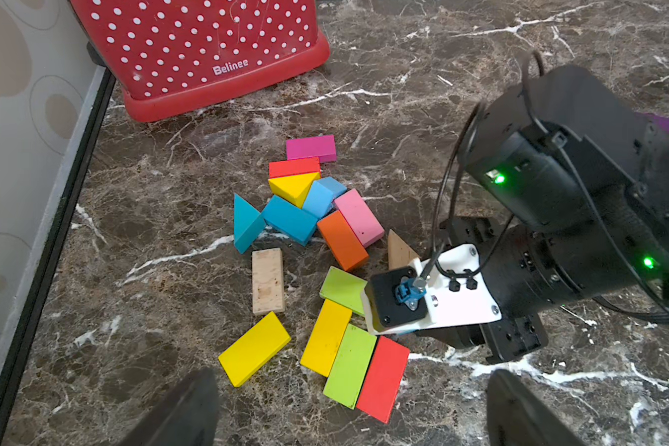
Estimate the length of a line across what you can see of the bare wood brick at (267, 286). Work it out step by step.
Physical size ≈ 5.9 cm
Edges: (267, 250), (268, 312)
Apparent size = √((268 − 267)² + (312 − 250)²) = 62 px
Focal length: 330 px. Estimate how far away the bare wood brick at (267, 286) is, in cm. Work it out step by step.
Distance from the camera = focal length × physical size ÷ apparent size = 330 × 5.9 ÷ 62 = 31.4 cm
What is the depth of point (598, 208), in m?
0.159
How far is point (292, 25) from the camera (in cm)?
41.4
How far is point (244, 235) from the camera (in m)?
0.346
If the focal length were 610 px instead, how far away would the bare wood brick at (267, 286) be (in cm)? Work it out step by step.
Distance from the camera = focal length × physical size ÷ apparent size = 610 × 5.9 ÷ 62 = 58.0 cm
